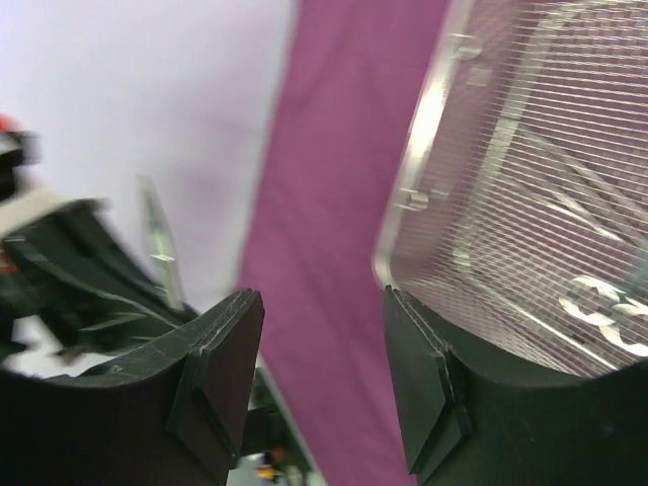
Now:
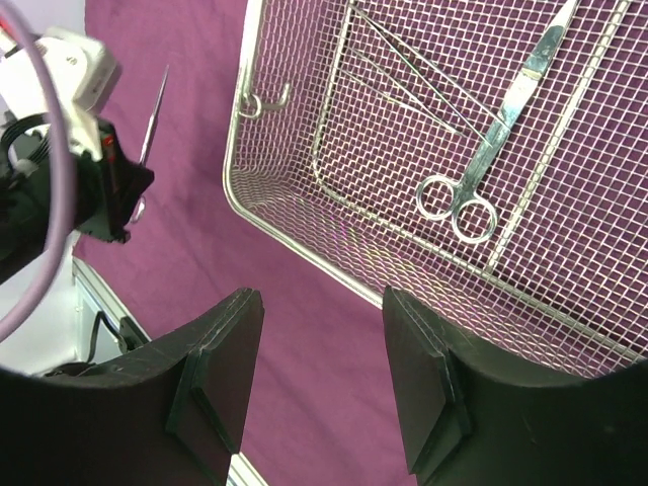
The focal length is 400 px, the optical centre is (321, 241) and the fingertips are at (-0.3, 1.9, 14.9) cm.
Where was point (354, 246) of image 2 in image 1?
[492, 332]
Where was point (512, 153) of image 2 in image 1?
out of view
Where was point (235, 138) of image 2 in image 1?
[389, 224]
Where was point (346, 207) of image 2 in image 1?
[486, 293]
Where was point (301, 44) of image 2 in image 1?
[461, 149]
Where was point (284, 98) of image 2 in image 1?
[441, 194]
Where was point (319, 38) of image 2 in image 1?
[479, 146]
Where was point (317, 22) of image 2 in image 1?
[478, 132]
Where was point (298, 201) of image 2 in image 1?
[439, 284]
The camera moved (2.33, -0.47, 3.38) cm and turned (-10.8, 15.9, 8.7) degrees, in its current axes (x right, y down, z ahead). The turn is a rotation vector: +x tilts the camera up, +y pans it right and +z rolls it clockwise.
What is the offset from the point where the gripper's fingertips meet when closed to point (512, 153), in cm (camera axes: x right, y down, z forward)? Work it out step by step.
In image 1: out of view, so can't triangulate
Depth by eye ≈ 22.2 cm
Right of the camera = (x - centre x) * depth / focal length = (512 - 321) * 22.2 / 400 = 10.6 cm
Down from the camera = (y - centre y) * depth / focal length = (153 - 241) * 22.2 / 400 = -4.9 cm
From the fingertips = (right, down, depth) - fingertips = (10.6, -4.9, 22.2) - (-0.3, 1.9, 14.9) = (10.9, -6.8, 7.3) cm
Between the fingers? no
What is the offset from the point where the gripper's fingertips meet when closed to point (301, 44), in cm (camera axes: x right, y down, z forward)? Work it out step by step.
In image 1: (461, 149)
Lens distortion: small, but the shift is too small to rely on once the turn is undone
Depth by eye ≈ 27.5 cm
Right of the camera ≈ -1.4 cm
Down from the camera ≈ -13.7 cm
From the fingertips = (right, down, depth) - fingertips = (-1.4, -13.7, 27.5) - (-0.3, 1.9, 14.9) = (-1.1, -15.6, 12.6) cm
Between the fingers? no
